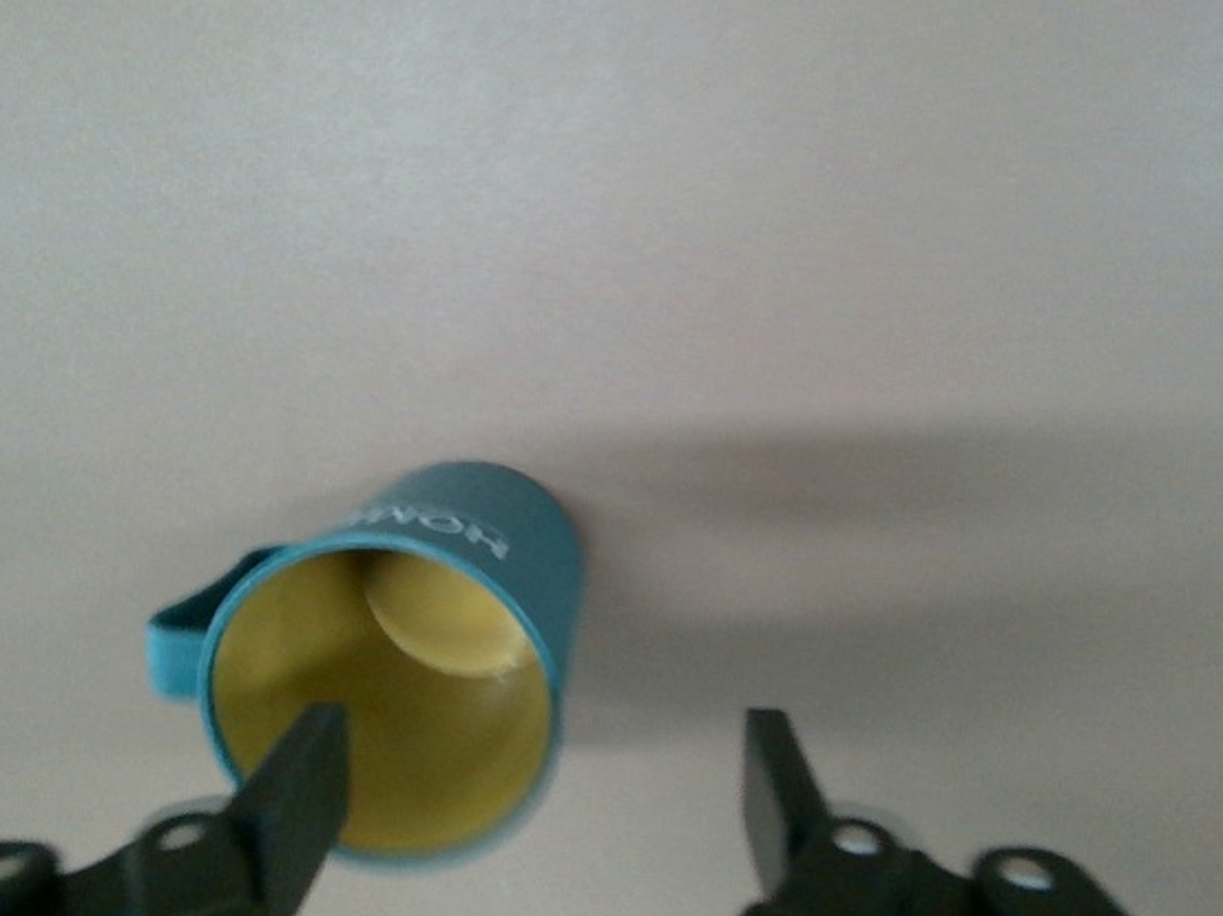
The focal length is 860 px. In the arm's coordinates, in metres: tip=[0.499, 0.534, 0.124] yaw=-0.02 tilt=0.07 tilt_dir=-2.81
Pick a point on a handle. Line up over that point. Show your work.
Handle: at (178, 627)
Going straight down, the gripper lands at: (601, 546)
Error right in the image ≈ -0.121 m
Error up in the image ≈ -0.009 m
Image right, in the arm's axes = (cos(yaw), sin(yaw)) = (cos(-0.02), sin(-0.02)) = (1.000, -0.020)
Image up, in the arm's axes = (-sin(yaw), cos(yaw)) = (0.020, 1.000)
Move = error right · image right + error up · image up = -0.121 · (1.000, -0.020) + (-0.009) · (0.020, 1.000) = (-0.121, -0.007) m
Goal = tip + move = (0.499, 0.534) + (-0.121, -0.007) = (0.378, 0.527) m
Length of the move = √((-0.121)² + (-0.007)²) = 0.121 m
Lined up to begin with (within 0.02 m)? 0.121 ≥ 0.02, so no
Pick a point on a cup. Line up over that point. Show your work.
Cup: at (423, 616)
Going straight down, the gripper lands at: (601, 546)
Error right in the image ≈ -0.061 m
Error up in the image ≈ -0.021 m
Image right, in the arm's axes = (cos(yaw), sin(yaw)) = (cos(-0.02), sin(-0.02)) = (1.000, -0.020)
Image up, in the arm's axes = (-sin(yaw), cos(yaw)) = (0.020, 1.000)
Move = error right · image right + error up · image up = -0.061 · (1.000, -0.020) + (-0.021) · (0.020, 1.000) = (-0.061, -0.020) m
Goal = tip + move = (0.499, 0.534) + (-0.061, -0.020) = (0.438, 0.514) m
Length of the move = √((-0.061)² + (-0.020)²) = 0.064 m
Lined up to begin with (within 0.02 m)? 0.064 ≥ 0.02, so no
